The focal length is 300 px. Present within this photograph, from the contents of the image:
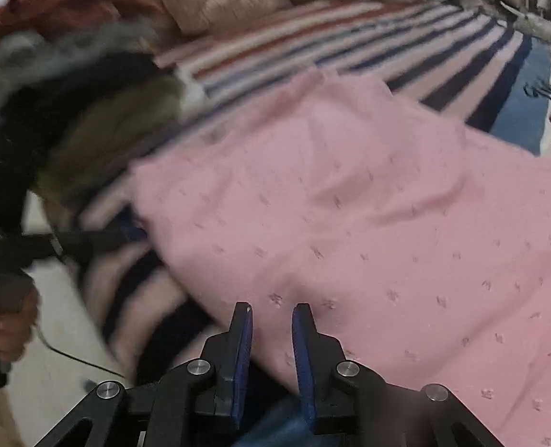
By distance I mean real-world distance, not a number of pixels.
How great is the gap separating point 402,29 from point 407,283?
66.3cm

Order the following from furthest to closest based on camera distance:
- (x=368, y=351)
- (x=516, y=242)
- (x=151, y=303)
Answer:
(x=151, y=303), (x=516, y=242), (x=368, y=351)

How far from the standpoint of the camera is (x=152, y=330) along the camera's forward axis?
17.4 cm

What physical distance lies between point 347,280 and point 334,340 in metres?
0.058

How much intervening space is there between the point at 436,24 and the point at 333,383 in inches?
34.06

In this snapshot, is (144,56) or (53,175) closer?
(53,175)

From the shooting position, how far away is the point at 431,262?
0.477 ft

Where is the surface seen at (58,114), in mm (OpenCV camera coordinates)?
(-218, -115, 225)

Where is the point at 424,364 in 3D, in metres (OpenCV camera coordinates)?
(0.067, 0.063, 0.109)

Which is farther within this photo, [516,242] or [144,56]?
[144,56]

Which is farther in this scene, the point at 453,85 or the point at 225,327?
the point at 453,85

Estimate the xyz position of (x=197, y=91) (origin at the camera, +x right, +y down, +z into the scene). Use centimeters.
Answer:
(-10.6, -18.4, 36.9)

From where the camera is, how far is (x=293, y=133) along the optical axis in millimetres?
237

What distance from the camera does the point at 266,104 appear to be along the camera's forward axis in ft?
0.926

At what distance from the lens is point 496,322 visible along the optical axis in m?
0.115

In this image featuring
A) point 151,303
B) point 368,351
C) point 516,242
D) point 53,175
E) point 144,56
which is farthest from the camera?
point 144,56

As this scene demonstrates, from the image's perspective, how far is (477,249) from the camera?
14.7cm

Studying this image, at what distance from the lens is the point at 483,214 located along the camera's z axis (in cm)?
16.5

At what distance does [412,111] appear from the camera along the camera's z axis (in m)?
0.253

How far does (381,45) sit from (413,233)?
1.530 feet

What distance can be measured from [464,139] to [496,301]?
16.8 cm

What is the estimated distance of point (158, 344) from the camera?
0.551 ft

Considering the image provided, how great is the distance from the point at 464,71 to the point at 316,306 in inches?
18.29
